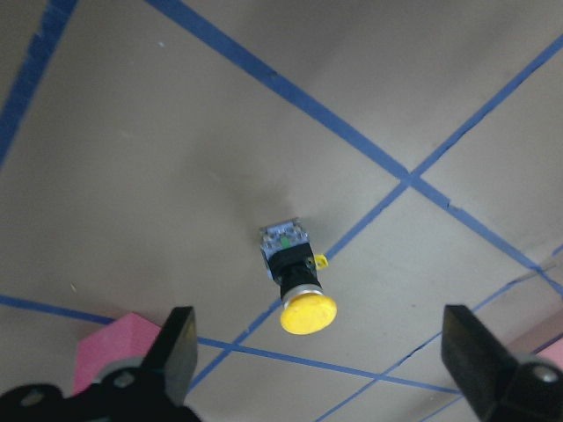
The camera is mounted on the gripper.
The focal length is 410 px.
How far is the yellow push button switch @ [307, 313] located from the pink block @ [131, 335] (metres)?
0.15
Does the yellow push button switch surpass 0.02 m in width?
yes
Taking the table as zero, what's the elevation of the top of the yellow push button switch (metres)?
0.08
